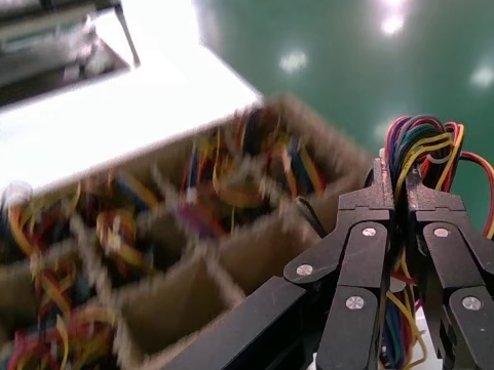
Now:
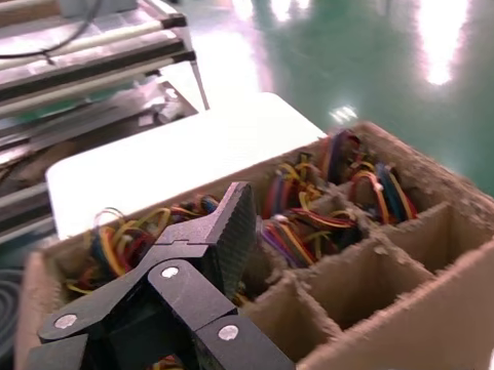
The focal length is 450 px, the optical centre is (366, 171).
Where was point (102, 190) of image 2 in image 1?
[22, 153]
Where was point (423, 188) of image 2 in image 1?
[334, 159]
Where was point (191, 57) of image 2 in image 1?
[116, 8]
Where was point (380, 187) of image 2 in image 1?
[289, 167]
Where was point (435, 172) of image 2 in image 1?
[345, 145]
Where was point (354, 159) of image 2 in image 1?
[271, 132]
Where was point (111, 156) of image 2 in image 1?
[31, 116]
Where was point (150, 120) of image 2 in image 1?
[76, 73]
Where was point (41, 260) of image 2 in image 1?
out of view
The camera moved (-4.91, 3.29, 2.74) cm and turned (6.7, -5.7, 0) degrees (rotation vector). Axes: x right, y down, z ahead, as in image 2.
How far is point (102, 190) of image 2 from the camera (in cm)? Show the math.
Match in image 1: (22, 153)
Lens distortion: small
Without the rotation = (22, 153) rotated by (-6.7, 5.7, 0) degrees = (88, 205)
Disparity in y = 205 - 190 = 15 px
Pixels from centre = 205 - 171 = 34 px
Depth = (focal length * move down - pixels from centre * move ahead) / disparity = (450 * 3.29 - 34 * 2.74) / 15 = (1480.5 - 93.16) / 15 = 1387.34 / 15 = 92.5 cm
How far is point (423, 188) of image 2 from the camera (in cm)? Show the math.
Match in image 1: (334, 159)
Lens distortion: small
Without the rotation = (334, 159) rotated by (-6.7, 5.7, 0) degrees = (379, 212)
Disparity in x = 379 - 423 = -44 px
Pixels from centre = 379 - 366 = 13 px
Depth = (focal length * move right - pixels from centre * move ahead) / disparity = (450 * (-4.91) - 13 * 2.74) / (-44) = (-2209.5 - 35.62) / (-44) = -2245.12 / (-44) = 51.0 cm
